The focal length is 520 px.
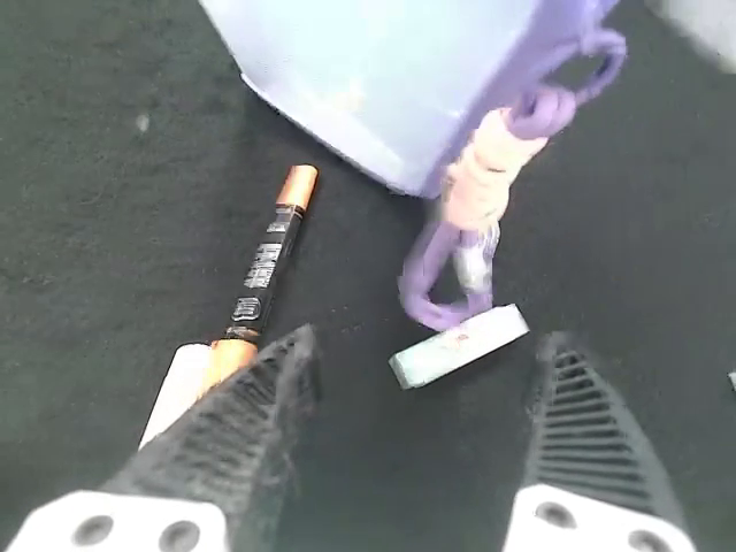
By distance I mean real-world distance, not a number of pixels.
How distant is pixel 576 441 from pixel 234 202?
20.9cm

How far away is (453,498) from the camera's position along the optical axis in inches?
9.03

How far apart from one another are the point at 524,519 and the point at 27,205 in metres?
0.254

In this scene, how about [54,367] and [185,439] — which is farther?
[54,367]

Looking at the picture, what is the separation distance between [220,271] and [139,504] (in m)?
0.176

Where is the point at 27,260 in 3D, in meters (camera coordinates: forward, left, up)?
(0.231, 0.156, 0.007)

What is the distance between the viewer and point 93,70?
270 mm

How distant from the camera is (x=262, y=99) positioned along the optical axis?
28.4 cm

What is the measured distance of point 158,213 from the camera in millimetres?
249

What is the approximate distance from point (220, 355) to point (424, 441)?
0.324ft

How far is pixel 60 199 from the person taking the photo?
0.793ft

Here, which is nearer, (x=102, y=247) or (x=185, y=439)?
(x=185, y=439)

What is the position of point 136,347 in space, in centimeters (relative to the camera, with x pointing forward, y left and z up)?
(22.8, 10.5, -3.1)

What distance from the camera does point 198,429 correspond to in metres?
0.096

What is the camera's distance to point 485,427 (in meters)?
0.242

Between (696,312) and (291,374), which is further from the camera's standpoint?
(696,312)

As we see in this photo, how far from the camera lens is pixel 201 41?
11.54 inches

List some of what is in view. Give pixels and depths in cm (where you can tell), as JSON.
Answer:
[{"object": "purple zip cord", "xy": [454, 270]}, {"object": "small white block", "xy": [460, 346], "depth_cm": 23.7}]
